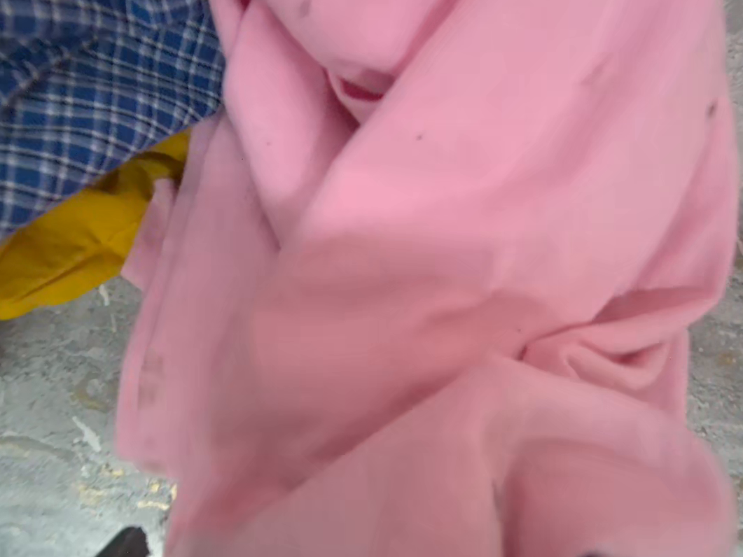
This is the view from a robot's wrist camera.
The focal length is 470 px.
Using the camera on my hand, how far up or down is the pink cloth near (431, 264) from where I point?
Answer: Up: 4.5 centimeters.
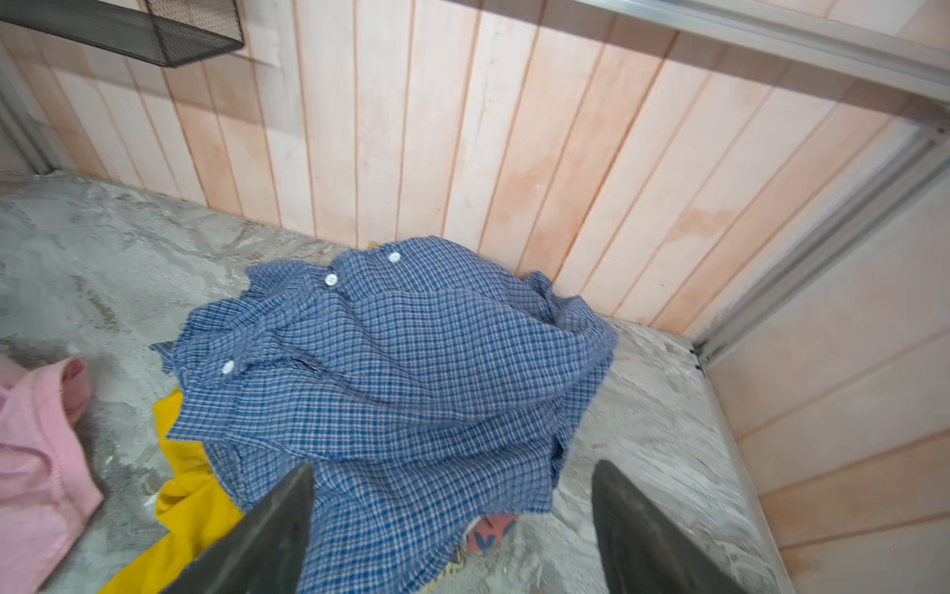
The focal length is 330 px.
Using the camera on my hand, how far up or down is the pink cloth near (67, 496) from where I point?
Answer: Down: 19.5 centimeters.
